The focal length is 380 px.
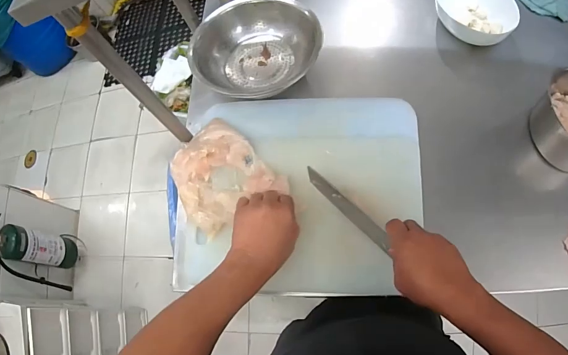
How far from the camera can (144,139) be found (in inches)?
67.88

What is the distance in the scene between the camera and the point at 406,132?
0.63m

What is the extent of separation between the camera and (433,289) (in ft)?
1.30

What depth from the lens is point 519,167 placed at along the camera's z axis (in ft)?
1.98

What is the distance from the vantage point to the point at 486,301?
384 mm

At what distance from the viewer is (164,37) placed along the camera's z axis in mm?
1916

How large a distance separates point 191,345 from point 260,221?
0.654ft

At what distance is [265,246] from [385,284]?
0.672 feet

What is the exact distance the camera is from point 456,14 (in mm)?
698

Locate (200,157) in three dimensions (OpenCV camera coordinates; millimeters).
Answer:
(-143, -36, 643)

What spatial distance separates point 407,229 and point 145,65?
1.78 m

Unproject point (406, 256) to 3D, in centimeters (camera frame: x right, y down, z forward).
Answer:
(14.8, 9.2, 43.4)

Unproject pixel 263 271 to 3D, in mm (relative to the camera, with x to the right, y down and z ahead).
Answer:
(-27, 124, 492)

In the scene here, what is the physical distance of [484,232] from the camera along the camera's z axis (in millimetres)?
590

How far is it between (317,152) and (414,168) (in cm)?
16.4

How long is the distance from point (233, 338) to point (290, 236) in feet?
3.96

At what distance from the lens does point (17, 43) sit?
1721 millimetres
